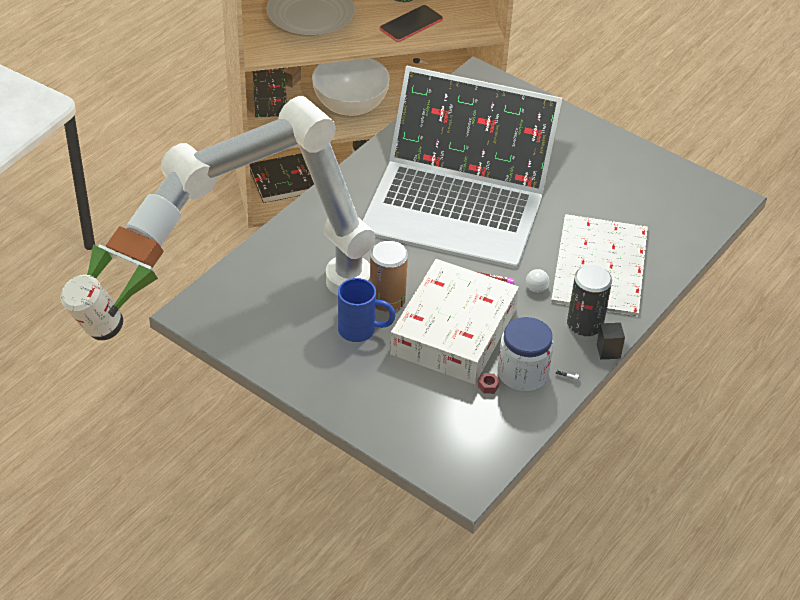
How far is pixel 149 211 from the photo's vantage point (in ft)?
7.707

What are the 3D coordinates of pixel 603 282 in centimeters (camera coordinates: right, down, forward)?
(35.3, -3.0, 258.2)

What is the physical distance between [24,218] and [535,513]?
1559mm

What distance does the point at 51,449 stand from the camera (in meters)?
3.349

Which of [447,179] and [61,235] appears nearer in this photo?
[447,179]

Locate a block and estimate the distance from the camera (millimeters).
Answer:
[610, 341], 2588 millimeters

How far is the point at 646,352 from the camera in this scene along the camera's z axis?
361.4 centimetres

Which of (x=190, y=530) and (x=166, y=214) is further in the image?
(x=190, y=530)

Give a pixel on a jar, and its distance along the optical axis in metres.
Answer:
(525, 354), 2.495 metres

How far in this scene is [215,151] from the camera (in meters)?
2.384

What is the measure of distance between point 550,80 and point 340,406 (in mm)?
2062

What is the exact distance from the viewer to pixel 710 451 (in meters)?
3.410

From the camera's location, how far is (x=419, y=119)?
2.917m

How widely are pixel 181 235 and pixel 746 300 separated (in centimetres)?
144.8

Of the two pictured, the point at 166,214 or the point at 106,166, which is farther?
the point at 106,166

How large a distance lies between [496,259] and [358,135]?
1060mm

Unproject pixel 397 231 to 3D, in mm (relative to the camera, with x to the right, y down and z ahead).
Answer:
(-5, -129, 2812)

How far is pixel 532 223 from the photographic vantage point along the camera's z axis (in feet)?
9.324

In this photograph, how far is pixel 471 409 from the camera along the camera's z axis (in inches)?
99.71
